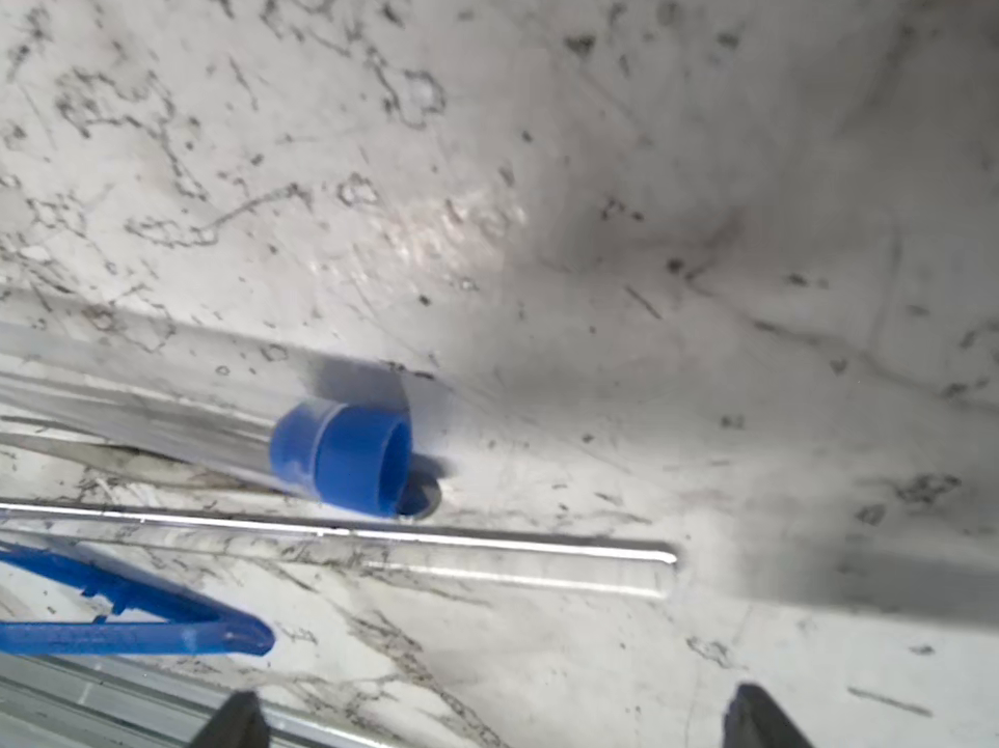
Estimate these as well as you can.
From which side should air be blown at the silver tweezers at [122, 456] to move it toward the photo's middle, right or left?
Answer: left
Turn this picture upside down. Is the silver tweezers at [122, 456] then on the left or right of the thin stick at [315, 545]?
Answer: right
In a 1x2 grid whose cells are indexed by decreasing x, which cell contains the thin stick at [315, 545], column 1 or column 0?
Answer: column 1
